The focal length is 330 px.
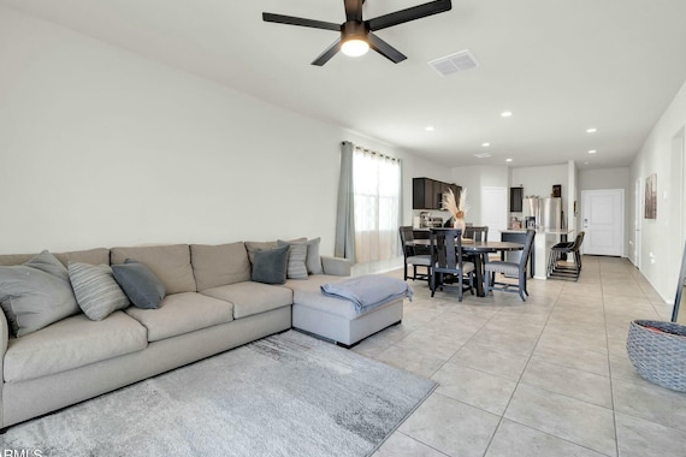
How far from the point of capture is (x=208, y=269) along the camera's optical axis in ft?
10.9

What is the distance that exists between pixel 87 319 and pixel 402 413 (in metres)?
2.14

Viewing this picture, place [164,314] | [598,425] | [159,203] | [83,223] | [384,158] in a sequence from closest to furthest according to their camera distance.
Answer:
[598,425]
[164,314]
[83,223]
[159,203]
[384,158]

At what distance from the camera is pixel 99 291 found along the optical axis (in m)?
2.27

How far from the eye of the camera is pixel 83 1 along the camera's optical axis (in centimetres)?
237

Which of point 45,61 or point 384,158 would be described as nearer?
point 45,61

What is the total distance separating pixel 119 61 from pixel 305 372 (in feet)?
10.6

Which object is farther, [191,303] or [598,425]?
[191,303]

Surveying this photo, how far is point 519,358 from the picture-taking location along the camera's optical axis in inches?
107

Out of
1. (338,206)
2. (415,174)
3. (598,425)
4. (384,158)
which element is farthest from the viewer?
(415,174)

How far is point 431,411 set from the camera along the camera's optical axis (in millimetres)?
1967

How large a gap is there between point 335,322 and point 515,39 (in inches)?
115

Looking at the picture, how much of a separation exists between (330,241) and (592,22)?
4.04m

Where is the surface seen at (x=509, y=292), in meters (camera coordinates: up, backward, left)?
(-0.98, -5.04, -2.54)

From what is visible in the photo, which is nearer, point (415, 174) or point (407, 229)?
point (407, 229)

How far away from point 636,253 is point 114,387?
10.0 metres

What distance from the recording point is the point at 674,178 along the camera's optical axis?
4143 mm

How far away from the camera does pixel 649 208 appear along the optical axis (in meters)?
5.67

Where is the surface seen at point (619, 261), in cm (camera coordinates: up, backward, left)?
(-86, -871, -727)

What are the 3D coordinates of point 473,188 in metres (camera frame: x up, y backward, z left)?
(1.19, -9.65, -3.84)

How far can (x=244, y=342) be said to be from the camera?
9.60 feet

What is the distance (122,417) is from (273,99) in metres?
3.67

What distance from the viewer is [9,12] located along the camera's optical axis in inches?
96.8
